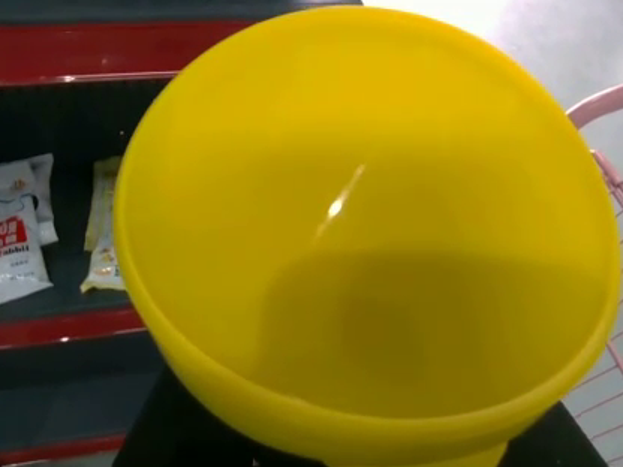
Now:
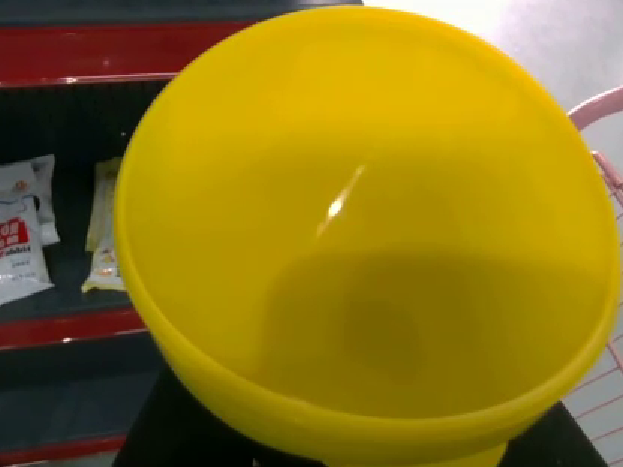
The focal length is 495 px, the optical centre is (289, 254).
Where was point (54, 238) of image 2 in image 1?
[52, 237]
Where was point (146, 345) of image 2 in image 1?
[145, 344]
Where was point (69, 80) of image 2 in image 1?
[67, 78]
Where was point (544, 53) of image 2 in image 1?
[543, 51]
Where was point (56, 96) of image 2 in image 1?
[53, 95]
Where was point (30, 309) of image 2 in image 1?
[28, 308]
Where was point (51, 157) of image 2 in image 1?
[49, 156]
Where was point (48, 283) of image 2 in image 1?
[47, 282]
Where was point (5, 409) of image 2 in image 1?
[3, 408]
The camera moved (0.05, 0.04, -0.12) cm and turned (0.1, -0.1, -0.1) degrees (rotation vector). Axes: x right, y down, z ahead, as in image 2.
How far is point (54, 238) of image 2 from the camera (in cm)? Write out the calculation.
Match in image 1: (52, 237)
Lens distortion: small
With the camera's turn undone = (52, 237) rotated by (-0.1, 0.1, 0.1) degrees = (53, 237)
Disparity in x = 53 - 54 = -1 px, too small to triangulate
Estimated depth ≈ 69.6 cm
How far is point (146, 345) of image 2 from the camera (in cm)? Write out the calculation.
Match in image 1: (145, 344)
Lens distortion: small
With the camera's turn undone = (145, 344) rotated by (-0.1, 0.1, 0.1) degrees = (146, 345)
Disparity in x = 146 - 146 = 0 px, too small to triangulate
Estimated depth ≈ 101.4 cm
